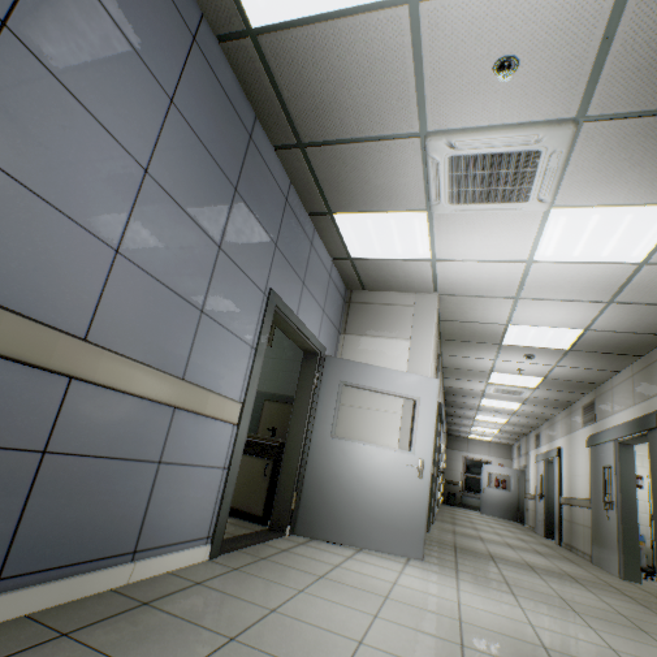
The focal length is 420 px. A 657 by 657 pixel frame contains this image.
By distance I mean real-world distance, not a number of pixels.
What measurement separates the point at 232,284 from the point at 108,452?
1.46m

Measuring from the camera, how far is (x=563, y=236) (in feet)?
13.7

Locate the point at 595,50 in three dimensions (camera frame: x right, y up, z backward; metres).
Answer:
(1.49, 1.57, -2.44)

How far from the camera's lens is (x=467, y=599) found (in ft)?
11.8

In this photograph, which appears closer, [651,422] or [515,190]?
[515,190]

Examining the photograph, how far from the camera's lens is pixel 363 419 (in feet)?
18.3

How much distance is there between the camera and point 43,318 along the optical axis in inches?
65.1

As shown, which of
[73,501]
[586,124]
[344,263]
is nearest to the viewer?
[73,501]

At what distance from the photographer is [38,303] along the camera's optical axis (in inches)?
64.0

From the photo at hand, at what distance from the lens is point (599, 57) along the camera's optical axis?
2.49 metres

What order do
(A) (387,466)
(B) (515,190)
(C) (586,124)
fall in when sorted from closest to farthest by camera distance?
(C) (586,124) < (B) (515,190) < (A) (387,466)

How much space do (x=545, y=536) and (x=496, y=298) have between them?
32.9 feet

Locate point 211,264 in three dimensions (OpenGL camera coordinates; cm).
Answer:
(-82, 44, -280)

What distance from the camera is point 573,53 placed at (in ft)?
8.11

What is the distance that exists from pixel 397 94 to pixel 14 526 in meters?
3.24

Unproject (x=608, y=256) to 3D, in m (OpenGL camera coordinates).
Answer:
(2.77, 0.73, -4.40)

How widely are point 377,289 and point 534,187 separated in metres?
2.80

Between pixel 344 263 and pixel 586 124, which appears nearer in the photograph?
pixel 586 124

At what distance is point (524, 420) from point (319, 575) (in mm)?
12605

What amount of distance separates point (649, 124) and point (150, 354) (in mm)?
3475

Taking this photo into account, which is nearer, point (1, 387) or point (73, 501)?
point (1, 387)

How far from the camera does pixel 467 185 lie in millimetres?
3584

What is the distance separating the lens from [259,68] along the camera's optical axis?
2.81 m
